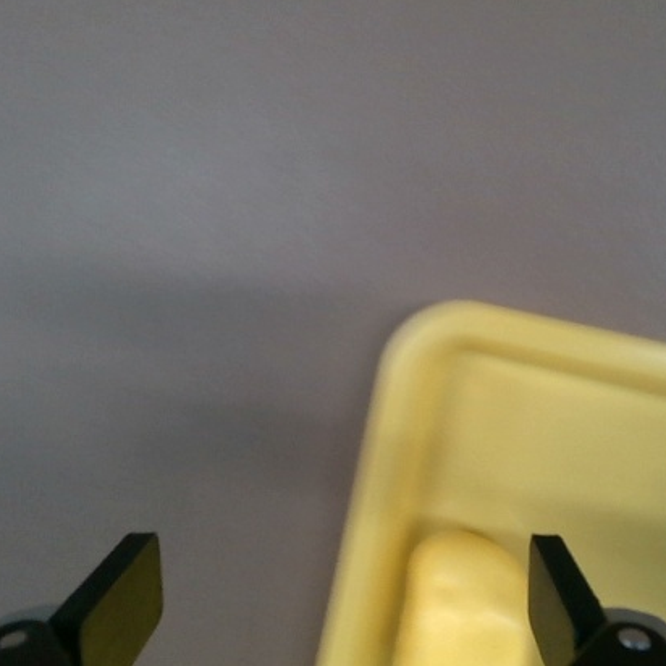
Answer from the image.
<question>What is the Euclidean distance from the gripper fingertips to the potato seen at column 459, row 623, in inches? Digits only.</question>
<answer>4.6</answer>
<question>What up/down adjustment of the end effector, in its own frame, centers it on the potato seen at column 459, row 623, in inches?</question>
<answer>2.5 down</answer>
